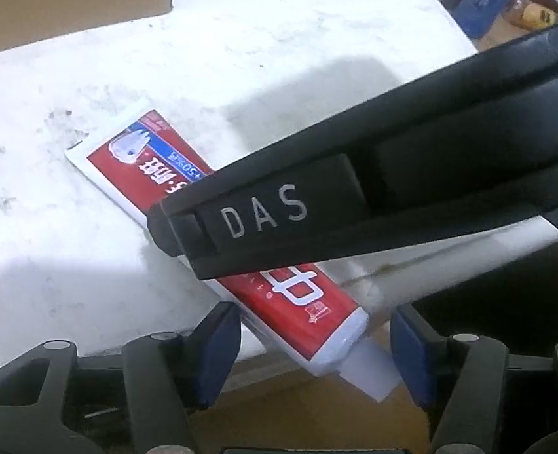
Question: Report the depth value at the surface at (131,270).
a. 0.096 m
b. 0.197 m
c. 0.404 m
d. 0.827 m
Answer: b

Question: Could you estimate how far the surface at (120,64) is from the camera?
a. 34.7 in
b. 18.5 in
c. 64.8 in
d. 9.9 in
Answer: d

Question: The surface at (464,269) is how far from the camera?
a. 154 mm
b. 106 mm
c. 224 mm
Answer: c

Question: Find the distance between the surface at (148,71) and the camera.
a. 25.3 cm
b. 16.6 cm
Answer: a

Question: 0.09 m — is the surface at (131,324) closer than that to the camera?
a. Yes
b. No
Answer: b

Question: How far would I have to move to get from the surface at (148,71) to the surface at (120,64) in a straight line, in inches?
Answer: 0.7 in

